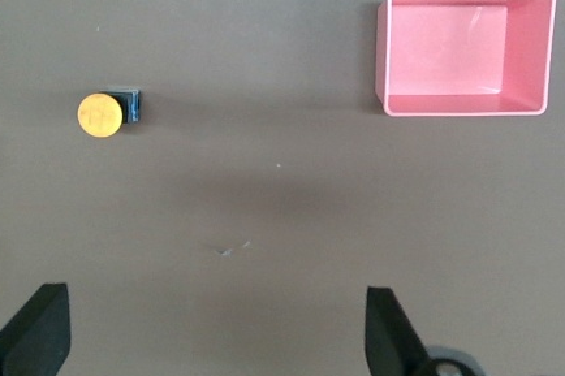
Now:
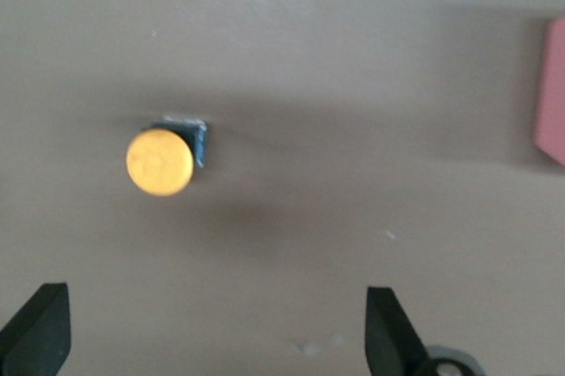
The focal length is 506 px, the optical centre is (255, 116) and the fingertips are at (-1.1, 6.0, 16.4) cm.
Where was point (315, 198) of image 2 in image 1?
[221, 140]
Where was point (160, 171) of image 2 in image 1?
[100, 120]
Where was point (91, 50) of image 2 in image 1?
[53, 42]
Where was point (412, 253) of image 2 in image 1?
[294, 177]
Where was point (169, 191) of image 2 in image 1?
[107, 134]
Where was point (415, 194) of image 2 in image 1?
[293, 134]
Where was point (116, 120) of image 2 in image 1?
[74, 92]
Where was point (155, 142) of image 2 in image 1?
[96, 101]
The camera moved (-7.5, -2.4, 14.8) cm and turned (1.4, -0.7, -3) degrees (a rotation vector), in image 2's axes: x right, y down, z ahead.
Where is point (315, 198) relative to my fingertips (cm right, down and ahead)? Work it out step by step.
Match in image 1: (221, 140)
Lens distortion: small
Without the rotation = (221, 140) rotated by (-1.4, 0.7, 3) degrees = (226, 151)
Shift in x = 226 - 315 = -89 px
Pixels from centre = 226 - 255 = -29 px
Depth = (focal length · move right - pixels from centre · move ahead) / shift = (506 · (-7.5) - (-29) · 14.8) / (-89) = (-3795 - (-429.2)) / (-89) = -3365.8 / (-89) = 37.8 cm
Right of the camera = (x - centre x) · depth / focal length = (315 - 255) · 37.8 / 506 = 4.5 cm
Down from the camera = (y - centre y) · depth / focal length = (198 - 116) · 37.8 / 506 = 6.1 cm
From the fingertips = (right, down, depth) - fingertips = (4.5, 6.1, 37.8) - (-1.1, 6.0, 16.4) = (5.6, 0.1, 21.4) cm
Would closing now pinch that exact spot? no
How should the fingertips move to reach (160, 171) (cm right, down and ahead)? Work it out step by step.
Match in image 1: (100, 120)
Lens distortion: small
Without the rotation = (100, 120) rotated by (-1.4, 0.7, 3) degrees = (106, 124)
Shift in x = 106 - 160 = -54 px
Pixels from centre = 106 - 255 = -149 px
Depth = (focal length · move right - pixels from centre · move ahead) / shift = (506 · (-7.5) - (-149) · 14.8) / (-54) = (-3795 - (-2205.2)) / (-54) = -1589.8 / (-54) = 29.4 cm
Right of the camera = (x - centre x) · depth / focal length = (160 - 255) · 29.4 / 506 = -5.5 cm
Down from the camera = (y - centre y) · depth / focal length = (171 - 116) · 29.4 / 506 = 3.2 cm
From the fingertips = (right, down, depth) - fingertips = (-5.5, 3.2, 29.4) - (-1.1, 6.0, 16.4) = (-4.4, -2.8, 13.0) cm
Would closing now pinch that exact spot? no
